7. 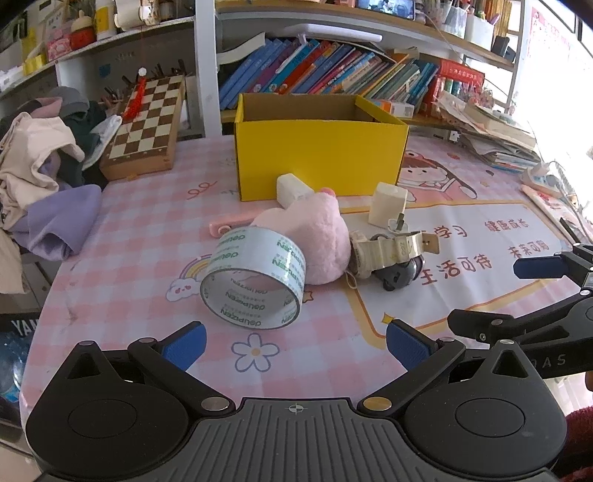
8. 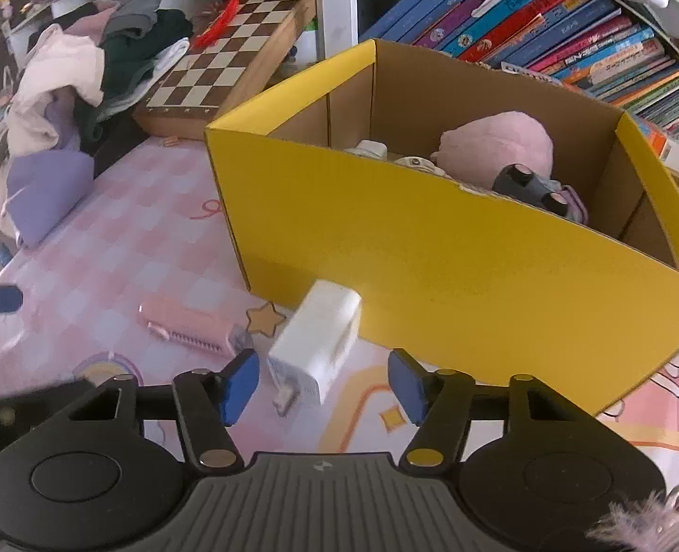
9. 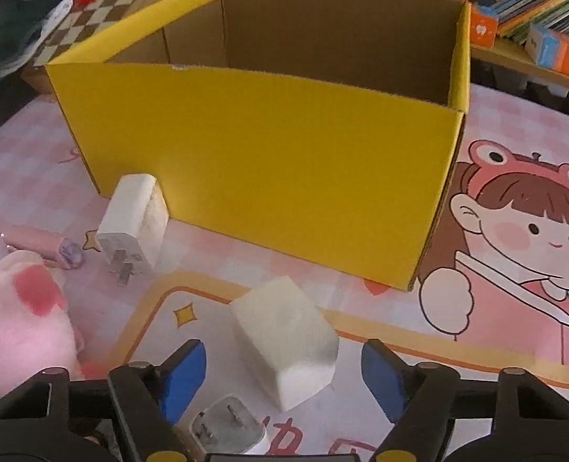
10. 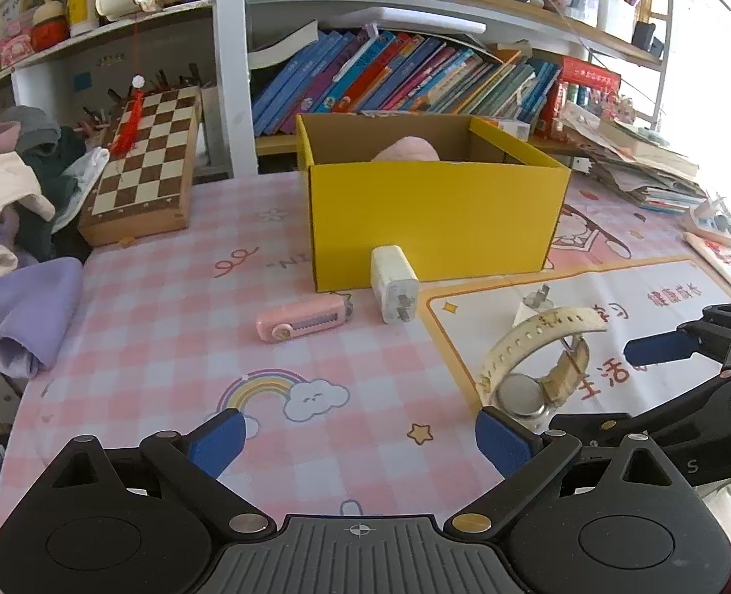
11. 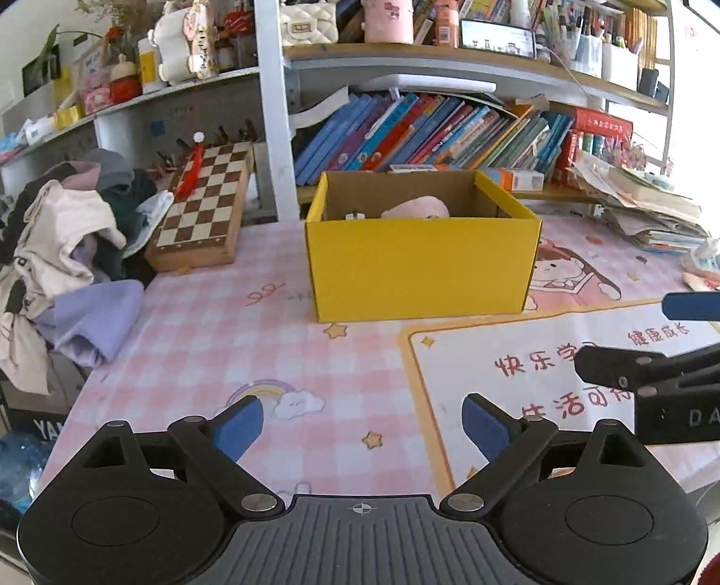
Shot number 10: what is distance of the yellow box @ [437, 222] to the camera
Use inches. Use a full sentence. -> The distance from the camera to the yellow box @ [437, 222] comes out to 12.5 inches.
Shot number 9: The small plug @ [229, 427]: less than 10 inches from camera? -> yes
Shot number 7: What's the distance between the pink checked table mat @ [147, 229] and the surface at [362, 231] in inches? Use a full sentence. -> The straight-line distance between the pink checked table mat @ [147, 229] and the surface at [362, 231] is 11.4 inches.
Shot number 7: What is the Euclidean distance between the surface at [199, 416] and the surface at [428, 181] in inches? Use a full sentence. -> The direct distance between the surface at [199, 416] and the surface at [428, 181] works out to 20.9 inches.
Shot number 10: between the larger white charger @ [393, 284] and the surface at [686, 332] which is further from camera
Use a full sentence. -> For the larger white charger @ [393, 284] versus the surface at [686, 332], the deeper object is the larger white charger @ [393, 284].
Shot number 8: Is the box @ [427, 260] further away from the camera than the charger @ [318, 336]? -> no
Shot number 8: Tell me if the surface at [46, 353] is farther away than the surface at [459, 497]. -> yes
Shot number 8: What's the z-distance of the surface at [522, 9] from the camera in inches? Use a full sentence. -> The surface at [522, 9] is at a depth of 12.5 inches.
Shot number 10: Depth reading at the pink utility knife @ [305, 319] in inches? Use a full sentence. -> Relative to the camera, the pink utility knife @ [305, 319] sits at a depth of 11.3 inches.
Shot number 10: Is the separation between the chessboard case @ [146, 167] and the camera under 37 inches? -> yes
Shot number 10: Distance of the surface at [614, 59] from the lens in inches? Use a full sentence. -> The distance between the lens and the surface at [614, 59] is 29.3 inches.
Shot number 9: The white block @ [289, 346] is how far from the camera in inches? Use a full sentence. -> The white block @ [289, 346] is at a depth of 5.7 inches.
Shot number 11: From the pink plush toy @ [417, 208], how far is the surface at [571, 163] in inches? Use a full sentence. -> The real-world distance between the pink plush toy @ [417, 208] and the surface at [571, 163] is approximately 19.7 inches.
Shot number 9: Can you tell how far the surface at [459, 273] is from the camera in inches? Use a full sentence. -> By my estimate, the surface at [459, 273] is 8.9 inches from the camera.
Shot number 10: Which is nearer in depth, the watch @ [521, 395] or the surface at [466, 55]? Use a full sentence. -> Between the watch @ [521, 395] and the surface at [466, 55], the lens is nearest to the watch @ [521, 395].
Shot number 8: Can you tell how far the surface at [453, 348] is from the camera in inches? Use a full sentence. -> Seen from the camera, the surface at [453, 348] lies at a depth of 6.8 inches.
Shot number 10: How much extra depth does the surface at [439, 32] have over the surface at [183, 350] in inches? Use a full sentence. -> The difference in camera distance, the surface at [439, 32] minus the surface at [183, 350], is 11.5 inches.
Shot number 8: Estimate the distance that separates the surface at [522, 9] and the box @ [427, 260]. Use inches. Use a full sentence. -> The surface at [522, 9] and the box @ [427, 260] sit about 17.4 inches from each other.
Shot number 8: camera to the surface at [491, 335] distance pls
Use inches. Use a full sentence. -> The estimated depth of the surface at [491, 335] from the camera is 6.0 inches.
